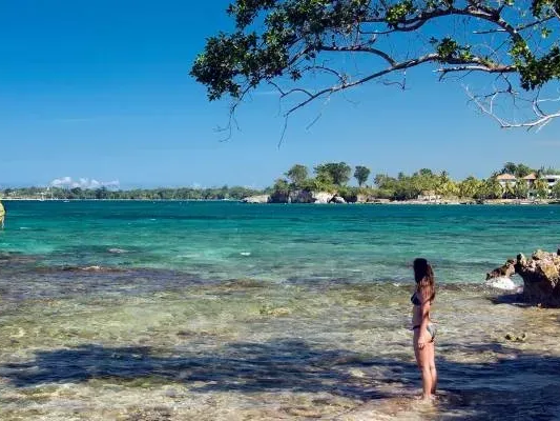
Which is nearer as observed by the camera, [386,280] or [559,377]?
[559,377]

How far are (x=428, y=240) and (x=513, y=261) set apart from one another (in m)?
31.1

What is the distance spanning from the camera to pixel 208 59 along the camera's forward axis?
8.56 m

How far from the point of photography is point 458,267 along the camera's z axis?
105ft

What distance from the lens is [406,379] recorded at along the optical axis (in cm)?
1131

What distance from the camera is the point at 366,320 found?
688 inches

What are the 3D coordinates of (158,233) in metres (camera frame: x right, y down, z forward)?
(-12.00, 2.23, 64.66)

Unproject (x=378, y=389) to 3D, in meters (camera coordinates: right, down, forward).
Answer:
(1.56, 2.84, 10.63)

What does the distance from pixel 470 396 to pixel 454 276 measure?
61.3 feet

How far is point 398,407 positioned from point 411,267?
74.8ft

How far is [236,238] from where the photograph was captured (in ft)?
188

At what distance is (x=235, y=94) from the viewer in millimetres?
8801

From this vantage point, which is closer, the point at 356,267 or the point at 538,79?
the point at 538,79

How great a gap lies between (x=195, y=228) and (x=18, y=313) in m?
58.2

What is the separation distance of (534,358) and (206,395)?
658 centimetres

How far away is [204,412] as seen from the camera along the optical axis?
31.2 feet

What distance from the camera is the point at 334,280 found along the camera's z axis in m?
26.5

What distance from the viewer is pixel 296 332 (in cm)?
1593

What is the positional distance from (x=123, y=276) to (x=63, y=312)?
360 inches

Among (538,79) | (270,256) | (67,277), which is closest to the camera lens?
(538,79)

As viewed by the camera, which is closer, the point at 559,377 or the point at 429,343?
the point at 429,343

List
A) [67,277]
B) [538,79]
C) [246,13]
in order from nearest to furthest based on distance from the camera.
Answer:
[538,79]
[246,13]
[67,277]

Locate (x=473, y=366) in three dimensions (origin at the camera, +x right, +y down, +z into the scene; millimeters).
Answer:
(3520, 2850, 12369)
